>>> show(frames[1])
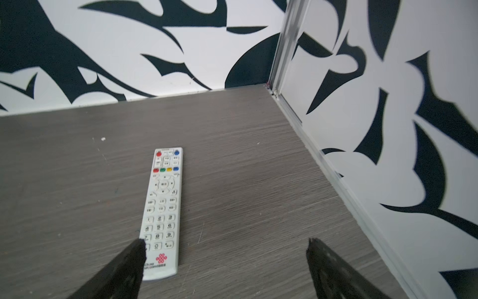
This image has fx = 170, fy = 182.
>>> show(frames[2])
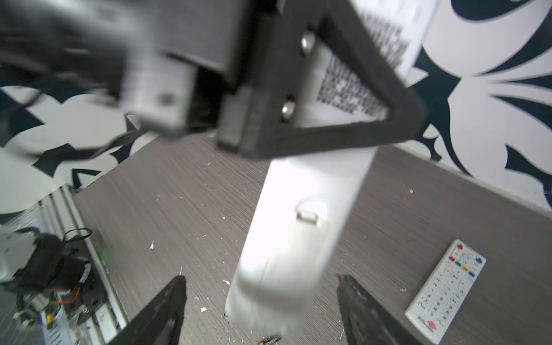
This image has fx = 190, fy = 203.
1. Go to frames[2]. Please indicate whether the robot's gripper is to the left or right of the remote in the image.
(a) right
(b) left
b
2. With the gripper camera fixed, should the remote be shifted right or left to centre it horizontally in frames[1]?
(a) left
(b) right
b
